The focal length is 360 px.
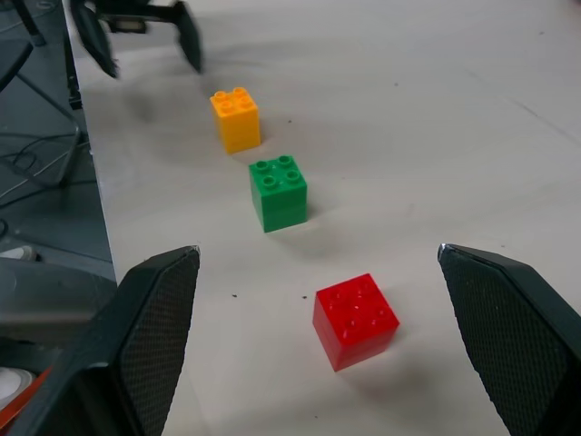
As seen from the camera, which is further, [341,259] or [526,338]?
[341,259]

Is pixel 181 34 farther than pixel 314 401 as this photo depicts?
Yes

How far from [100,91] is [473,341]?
0.395 m

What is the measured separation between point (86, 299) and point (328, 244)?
36.6 centimetres

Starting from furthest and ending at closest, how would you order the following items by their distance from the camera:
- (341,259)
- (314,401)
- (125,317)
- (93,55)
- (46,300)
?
(46,300), (93,55), (341,259), (314,401), (125,317)

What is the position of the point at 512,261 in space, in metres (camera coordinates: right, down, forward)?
(0.051, 0.010, 0.081)

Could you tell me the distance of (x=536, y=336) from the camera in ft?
0.209

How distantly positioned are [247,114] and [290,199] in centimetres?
9.0

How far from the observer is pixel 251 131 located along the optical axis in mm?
296

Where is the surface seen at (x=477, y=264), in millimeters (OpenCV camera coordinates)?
(43, 11, 82)

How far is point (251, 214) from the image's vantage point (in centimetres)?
26.2

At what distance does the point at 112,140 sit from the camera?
0.315 meters

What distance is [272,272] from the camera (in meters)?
0.230

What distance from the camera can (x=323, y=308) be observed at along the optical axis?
0.177 m

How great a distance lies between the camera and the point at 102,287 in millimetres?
492

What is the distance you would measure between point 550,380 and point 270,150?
0.875 feet

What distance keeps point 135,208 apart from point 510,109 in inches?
13.91

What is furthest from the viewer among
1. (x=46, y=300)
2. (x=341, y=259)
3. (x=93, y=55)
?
(x=46, y=300)

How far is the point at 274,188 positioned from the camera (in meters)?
0.228

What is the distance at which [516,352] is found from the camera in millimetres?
69

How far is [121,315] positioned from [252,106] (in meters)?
0.243

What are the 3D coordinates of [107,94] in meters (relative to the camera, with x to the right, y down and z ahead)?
(-0.179, -0.123, 0.359)

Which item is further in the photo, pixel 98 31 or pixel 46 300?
pixel 46 300
